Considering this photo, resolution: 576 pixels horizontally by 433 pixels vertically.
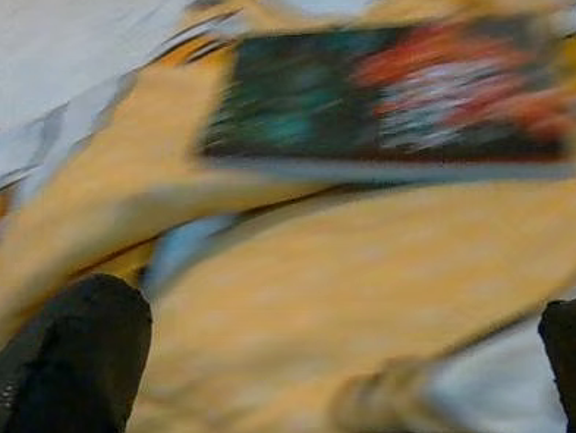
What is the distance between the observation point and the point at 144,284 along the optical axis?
0.310 m

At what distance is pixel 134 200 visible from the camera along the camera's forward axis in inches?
12.46

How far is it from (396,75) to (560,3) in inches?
7.33

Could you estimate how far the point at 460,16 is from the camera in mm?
403

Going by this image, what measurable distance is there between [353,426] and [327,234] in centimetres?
10.7

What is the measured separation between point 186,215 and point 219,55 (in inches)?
7.36

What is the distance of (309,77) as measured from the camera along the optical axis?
378 millimetres

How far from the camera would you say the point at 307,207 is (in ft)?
1.066

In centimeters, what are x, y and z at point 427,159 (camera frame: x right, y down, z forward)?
(7.3, -2.9, 31.1)

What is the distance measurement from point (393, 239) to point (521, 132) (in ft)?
0.306

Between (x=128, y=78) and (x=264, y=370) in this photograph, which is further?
(x=128, y=78)

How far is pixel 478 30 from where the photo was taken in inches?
15.19

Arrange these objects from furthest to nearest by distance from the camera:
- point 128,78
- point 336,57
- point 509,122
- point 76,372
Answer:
point 128,78
point 336,57
point 509,122
point 76,372

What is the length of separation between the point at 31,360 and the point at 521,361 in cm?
19.0

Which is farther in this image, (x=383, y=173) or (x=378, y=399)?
(x=383, y=173)

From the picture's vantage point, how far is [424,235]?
282 millimetres

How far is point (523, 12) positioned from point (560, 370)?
35.6cm

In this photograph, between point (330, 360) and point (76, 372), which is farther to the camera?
point (330, 360)

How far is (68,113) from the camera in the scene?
1.537 feet

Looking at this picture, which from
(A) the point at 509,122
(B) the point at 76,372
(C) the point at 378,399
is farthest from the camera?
(A) the point at 509,122

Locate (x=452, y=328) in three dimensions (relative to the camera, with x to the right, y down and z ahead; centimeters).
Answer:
(6.6, 4.5, 23.6)

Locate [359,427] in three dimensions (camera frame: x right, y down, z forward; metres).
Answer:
(0.028, 0.081, 0.222)

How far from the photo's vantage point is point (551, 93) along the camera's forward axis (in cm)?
32.7
